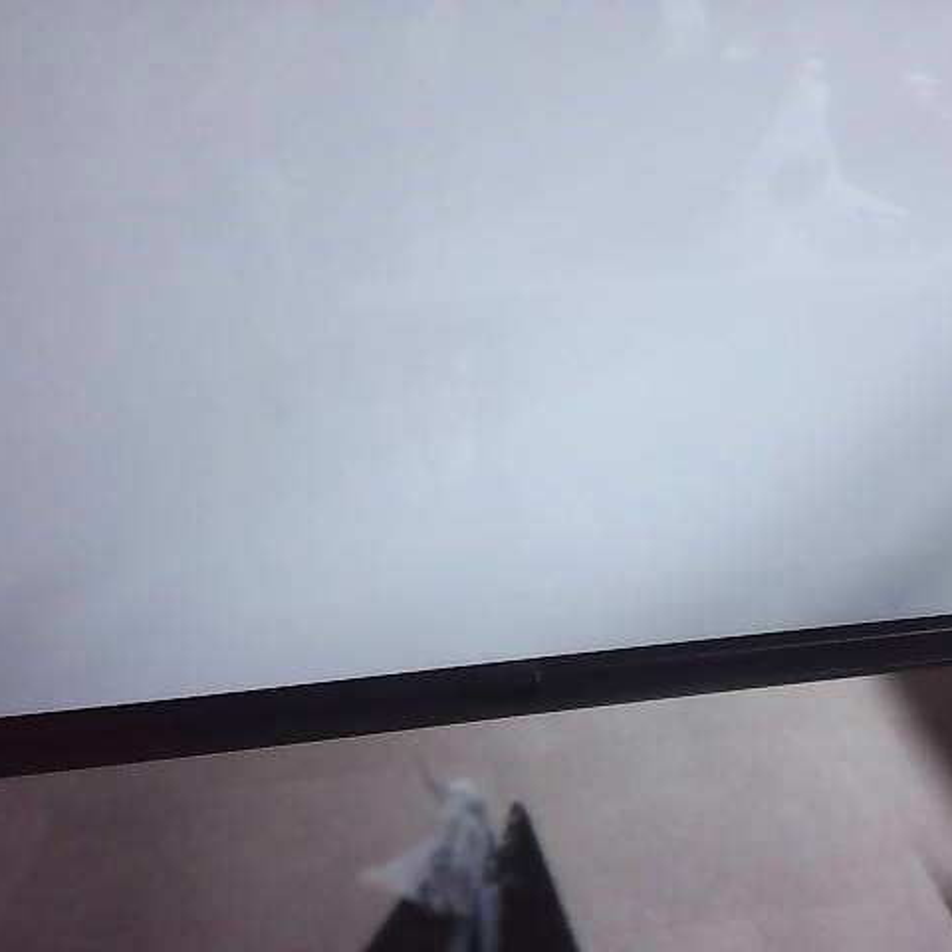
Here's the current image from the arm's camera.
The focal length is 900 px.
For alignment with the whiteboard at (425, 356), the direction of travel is left.
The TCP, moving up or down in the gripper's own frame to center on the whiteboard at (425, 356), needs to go 2.4 inches down.
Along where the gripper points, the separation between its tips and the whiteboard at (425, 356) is 11.8 inches.
